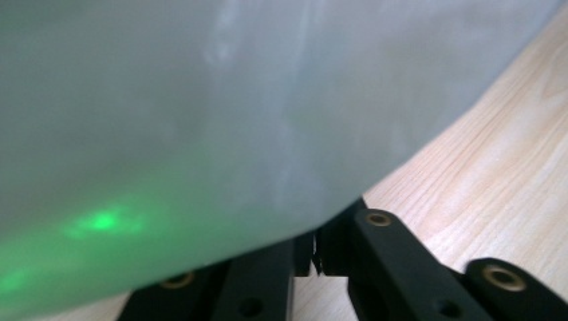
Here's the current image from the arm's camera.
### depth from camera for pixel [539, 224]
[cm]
about 14.8 cm

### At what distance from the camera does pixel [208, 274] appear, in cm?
about 5.8 cm

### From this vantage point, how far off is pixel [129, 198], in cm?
about 11.4 cm

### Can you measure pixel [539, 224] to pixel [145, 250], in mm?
about 186 mm

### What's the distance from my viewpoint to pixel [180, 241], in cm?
about 10.1 cm

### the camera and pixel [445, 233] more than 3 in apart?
yes

